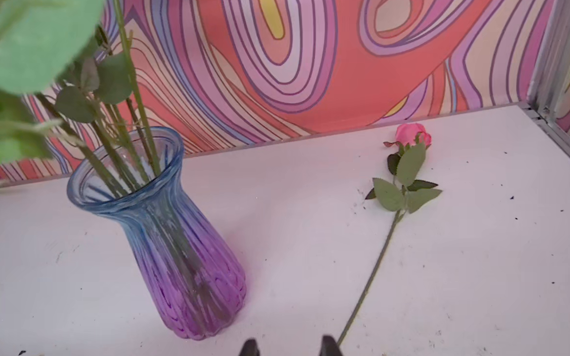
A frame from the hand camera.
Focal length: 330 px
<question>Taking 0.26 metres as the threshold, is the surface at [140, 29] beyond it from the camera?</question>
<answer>yes</answer>
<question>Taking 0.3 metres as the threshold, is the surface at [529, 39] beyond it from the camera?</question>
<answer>yes</answer>
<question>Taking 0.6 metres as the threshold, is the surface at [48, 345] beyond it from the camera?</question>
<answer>no</answer>
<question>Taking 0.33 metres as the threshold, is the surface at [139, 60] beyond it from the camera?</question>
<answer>yes</answer>
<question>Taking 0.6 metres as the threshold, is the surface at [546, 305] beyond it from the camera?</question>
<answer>no</answer>
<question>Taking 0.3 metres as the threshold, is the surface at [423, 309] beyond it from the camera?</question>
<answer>yes</answer>
